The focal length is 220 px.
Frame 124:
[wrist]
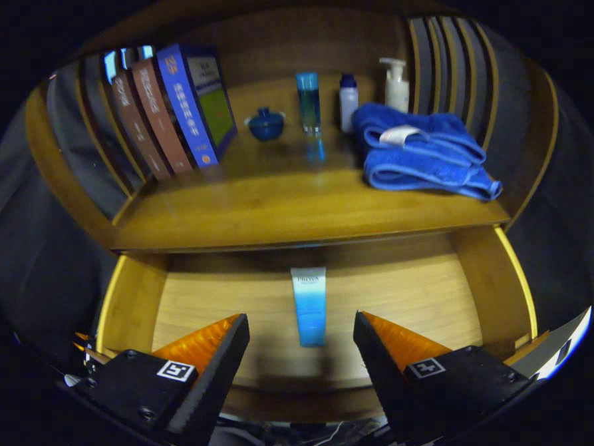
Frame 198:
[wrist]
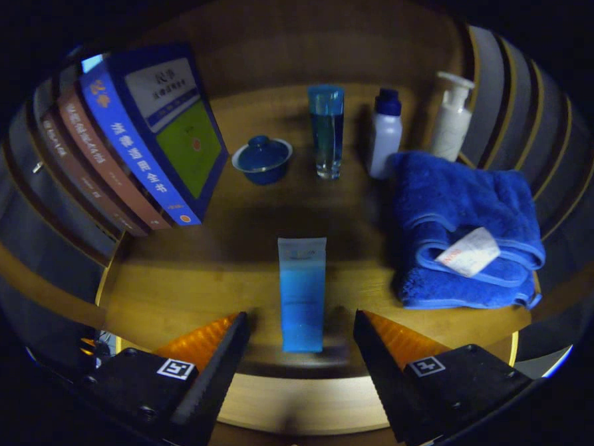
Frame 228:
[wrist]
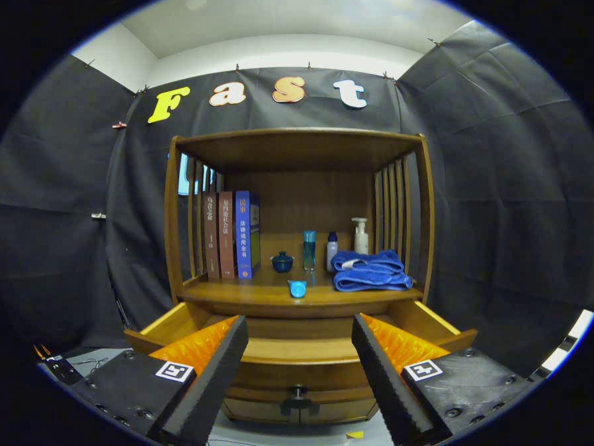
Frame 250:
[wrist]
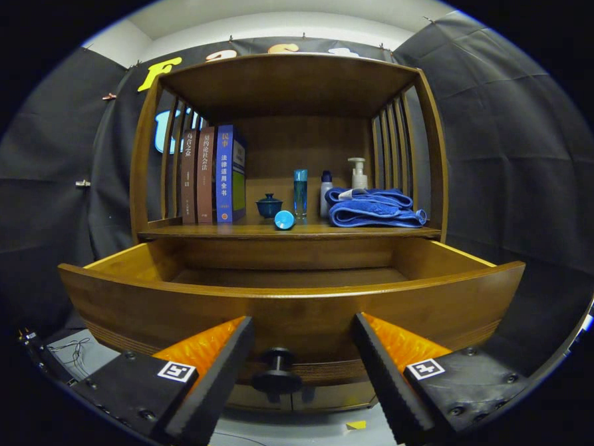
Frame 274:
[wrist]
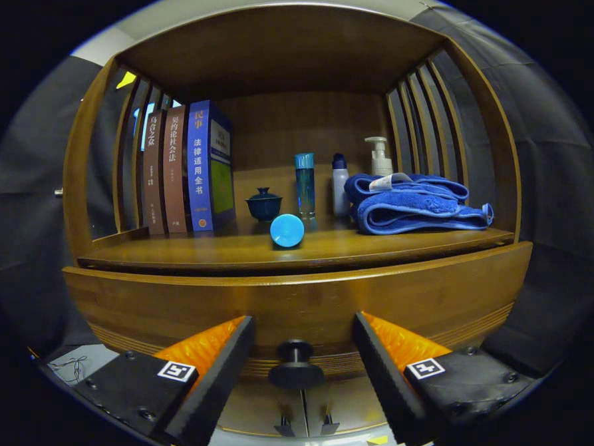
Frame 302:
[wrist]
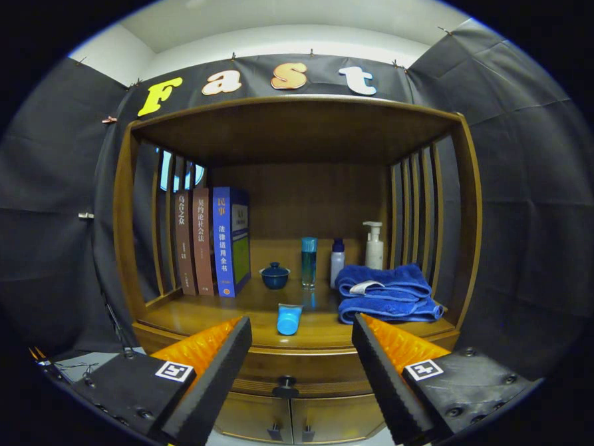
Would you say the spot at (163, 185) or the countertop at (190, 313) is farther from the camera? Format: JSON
{"result": "spot at (163, 185)"}
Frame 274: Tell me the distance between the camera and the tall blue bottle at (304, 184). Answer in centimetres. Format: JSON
{"result_cm": 40.6}
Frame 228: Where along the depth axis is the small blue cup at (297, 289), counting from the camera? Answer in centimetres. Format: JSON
{"result_cm": 42.6}
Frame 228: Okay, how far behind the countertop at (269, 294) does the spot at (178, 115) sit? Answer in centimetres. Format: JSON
{"result_cm": 57.7}
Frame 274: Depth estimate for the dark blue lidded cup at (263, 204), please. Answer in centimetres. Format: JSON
{"result_cm": 39.2}
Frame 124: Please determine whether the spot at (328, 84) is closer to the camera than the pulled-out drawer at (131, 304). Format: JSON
{"result": false}
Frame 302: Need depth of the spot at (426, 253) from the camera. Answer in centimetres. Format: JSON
{"result_cm": 37.5}
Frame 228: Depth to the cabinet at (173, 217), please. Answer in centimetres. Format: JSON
{"result_cm": 40.3}
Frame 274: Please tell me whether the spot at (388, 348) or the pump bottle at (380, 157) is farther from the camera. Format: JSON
{"result": "pump bottle at (380, 157)"}
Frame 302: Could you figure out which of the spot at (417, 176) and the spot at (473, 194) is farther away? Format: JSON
{"result": "spot at (417, 176)"}
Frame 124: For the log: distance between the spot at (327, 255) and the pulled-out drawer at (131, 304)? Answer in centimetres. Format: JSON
{"result_cm": 29.9}
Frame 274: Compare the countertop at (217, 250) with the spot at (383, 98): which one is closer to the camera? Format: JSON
{"result": "countertop at (217, 250)"}
